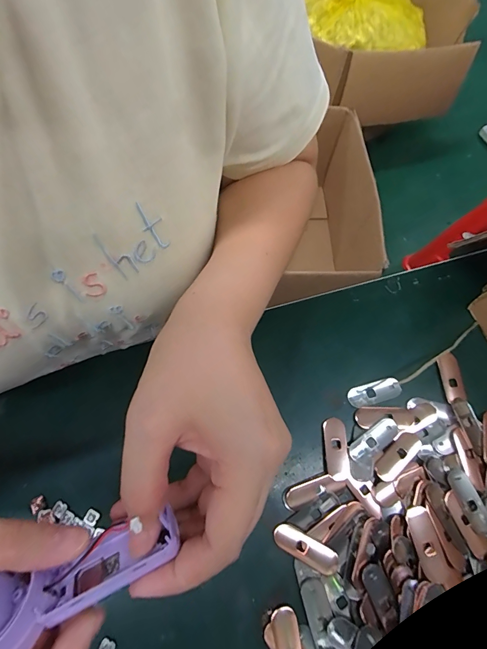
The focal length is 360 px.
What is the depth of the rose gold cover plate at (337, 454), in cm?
30.5
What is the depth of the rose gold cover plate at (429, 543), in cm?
27.3
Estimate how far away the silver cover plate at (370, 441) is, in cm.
30.7
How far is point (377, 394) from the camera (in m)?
0.325
